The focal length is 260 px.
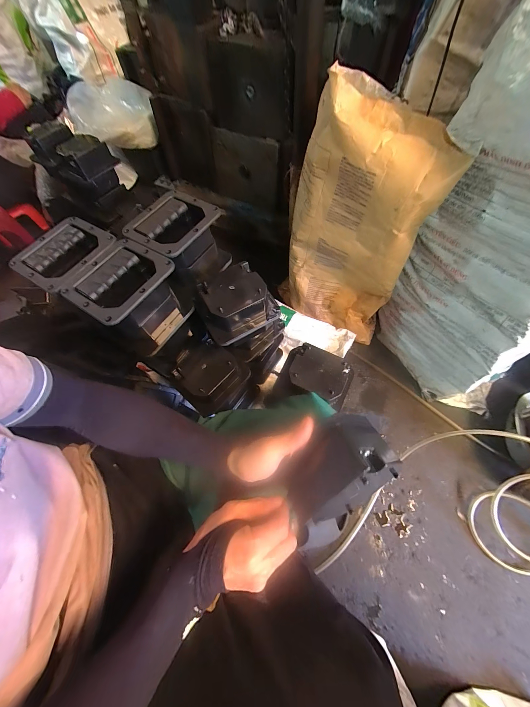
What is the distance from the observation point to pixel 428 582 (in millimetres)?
646

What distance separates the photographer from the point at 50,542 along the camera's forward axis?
0.321 m

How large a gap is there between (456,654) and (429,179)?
41.16 inches

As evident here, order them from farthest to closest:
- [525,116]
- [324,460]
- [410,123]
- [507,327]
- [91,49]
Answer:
[91,49] → [507,327] → [410,123] → [525,116] → [324,460]

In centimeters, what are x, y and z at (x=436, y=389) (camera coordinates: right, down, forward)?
(54.9, 11.6, 81.7)

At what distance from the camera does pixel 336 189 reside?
0.610 m

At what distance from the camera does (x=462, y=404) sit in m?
0.826

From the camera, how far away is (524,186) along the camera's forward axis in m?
0.430

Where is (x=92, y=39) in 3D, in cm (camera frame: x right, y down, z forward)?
(-104.5, -190.9, 155.0)

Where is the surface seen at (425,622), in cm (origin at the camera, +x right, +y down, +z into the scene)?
(38.8, 64.9, 61.6)

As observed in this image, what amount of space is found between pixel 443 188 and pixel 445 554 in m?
0.878

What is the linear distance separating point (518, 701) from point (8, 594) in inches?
39.20

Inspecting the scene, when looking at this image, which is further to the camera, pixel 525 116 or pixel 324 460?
pixel 525 116

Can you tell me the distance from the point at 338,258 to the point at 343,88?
1.149 feet

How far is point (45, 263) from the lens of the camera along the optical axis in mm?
466

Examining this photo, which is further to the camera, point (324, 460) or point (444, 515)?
point (444, 515)

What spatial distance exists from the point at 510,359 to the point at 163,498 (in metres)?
0.840

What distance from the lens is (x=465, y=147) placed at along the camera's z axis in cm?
47.6

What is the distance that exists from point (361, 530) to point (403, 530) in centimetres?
11.3

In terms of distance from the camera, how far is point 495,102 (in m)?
0.408

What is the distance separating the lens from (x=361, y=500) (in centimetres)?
69.6

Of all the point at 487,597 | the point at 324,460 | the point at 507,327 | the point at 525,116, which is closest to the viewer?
the point at 324,460

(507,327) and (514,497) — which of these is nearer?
(507,327)
